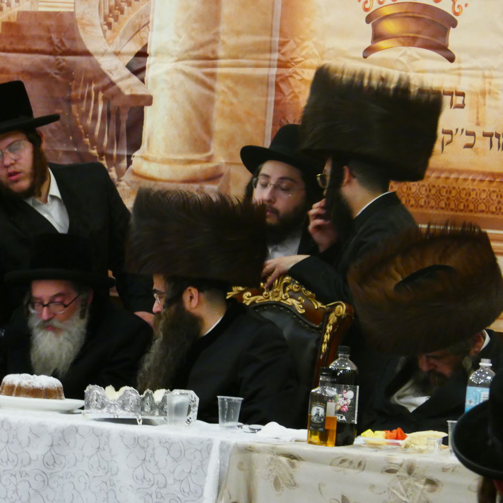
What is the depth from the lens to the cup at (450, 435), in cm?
1460.0
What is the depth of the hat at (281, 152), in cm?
1570.0
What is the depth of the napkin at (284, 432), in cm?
1502.9
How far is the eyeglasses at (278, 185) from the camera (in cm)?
1565.0
